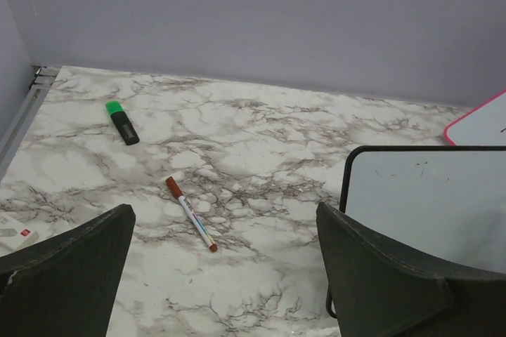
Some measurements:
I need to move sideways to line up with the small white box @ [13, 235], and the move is 269mm left.
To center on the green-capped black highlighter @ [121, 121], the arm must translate left.
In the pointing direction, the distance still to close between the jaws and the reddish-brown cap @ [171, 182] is 209mm.
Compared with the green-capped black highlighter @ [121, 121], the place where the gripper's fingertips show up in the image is lower.
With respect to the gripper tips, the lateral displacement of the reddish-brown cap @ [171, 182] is 96mm left.
